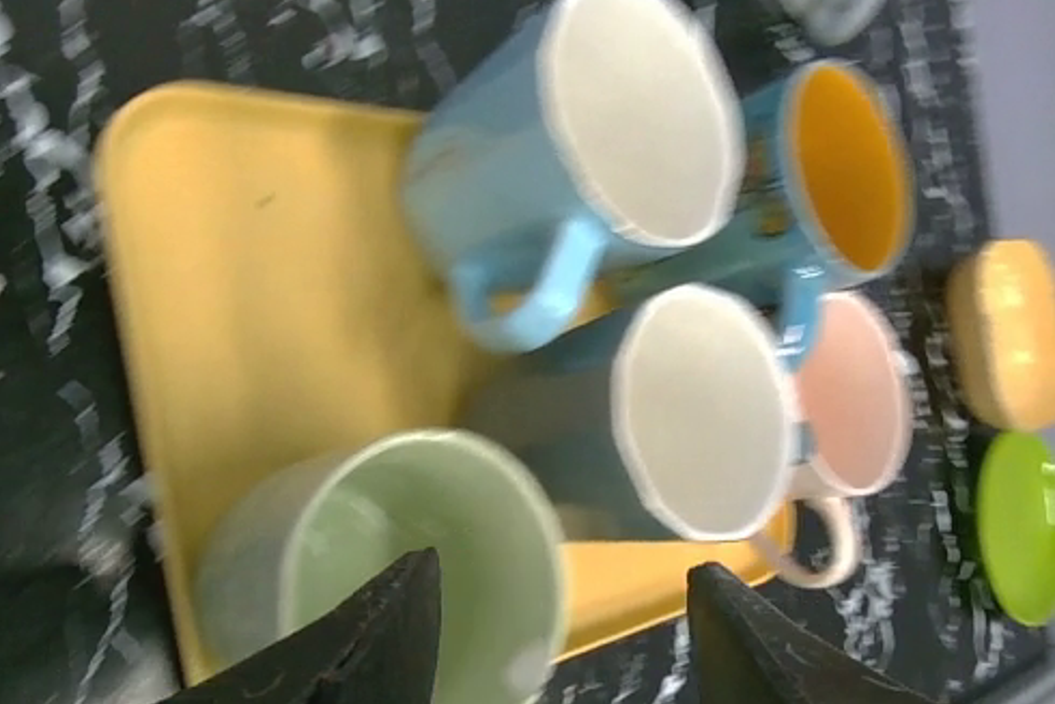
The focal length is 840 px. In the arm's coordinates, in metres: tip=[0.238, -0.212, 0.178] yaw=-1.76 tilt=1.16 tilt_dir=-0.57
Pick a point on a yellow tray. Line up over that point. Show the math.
Yellow tray: pixel (287, 324)
Where the gripper would land: (244, 584)
Offset right in the image: about 0.007 m
Offset up in the image: about 0.090 m
Image right, in the arm's axes = (cos(yaw), sin(yaw)) = (cos(-1.76), sin(-1.76)) = (-0.188, -0.982)
Image up, in the arm's axes = (-sin(yaw), cos(yaw)) = (0.982, -0.188)
Move = offset right * image right + offset up * image up = 0.007 * (-0.188, -0.982) + 0.090 * (0.982, -0.188) = (0.087, -0.024) m
Target = tip + move = (0.238, -0.212) + (0.087, -0.024) = (0.325, -0.236) m
Distance to move = sqrt(0.087^2 + (-0.024)^2) = 0.090 m
Already lined up (within 0.02 m)? 0.090 >= 0.02, so no
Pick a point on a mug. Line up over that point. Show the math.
Mug: pixel (584, 156)
Where the gripper would land: (244, 584)
Offset right in the image: about 0.049 m
Offset up in the image: about 0.121 m
Image right, in the arm's axes = (cos(yaw), sin(yaw)) = (cos(-1.76), sin(-1.76)) = (-0.188, -0.982)
Image up, in the arm's axes = (-sin(yaw), cos(yaw)) = (0.982, -0.188)
Move = offset right * image right + offset up * image up = 0.049 * (-0.188, -0.982) + 0.121 * (0.982, -0.188) = (0.110, -0.071) m
Target = tip + move = (0.238, -0.212) + (0.110, -0.071) = (0.348, -0.283) m
Distance to move = sqrt(0.110^2 + (-0.071)^2) = 0.131 m
Already lined up (within 0.02 m)? 0.131 >= 0.02, so no
